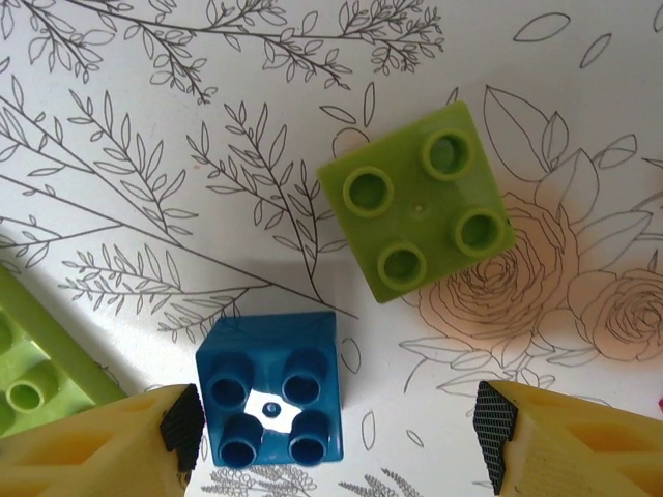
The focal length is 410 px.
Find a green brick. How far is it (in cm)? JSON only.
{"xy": [415, 199], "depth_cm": 7.9}
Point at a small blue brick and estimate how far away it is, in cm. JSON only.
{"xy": [267, 368], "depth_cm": 9.2}
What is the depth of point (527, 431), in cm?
7.1
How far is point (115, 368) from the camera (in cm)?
11.1
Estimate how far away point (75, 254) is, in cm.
10.3
